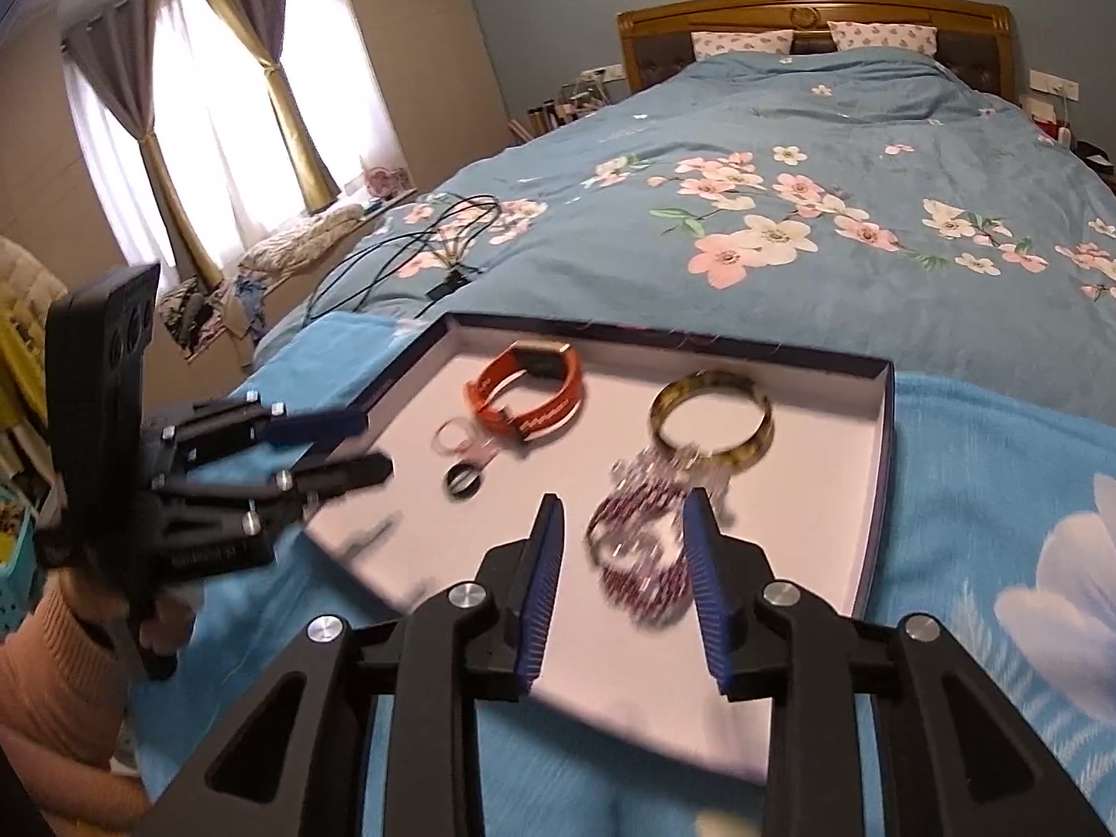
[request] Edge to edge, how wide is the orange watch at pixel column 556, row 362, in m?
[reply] Approximately 0.07 metres.
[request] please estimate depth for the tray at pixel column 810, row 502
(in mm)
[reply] Approximately 190 millimetres.
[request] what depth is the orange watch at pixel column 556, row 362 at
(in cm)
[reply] Approximately 28 centimetres.
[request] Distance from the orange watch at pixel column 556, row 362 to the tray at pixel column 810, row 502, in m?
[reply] Approximately 0.16 metres.
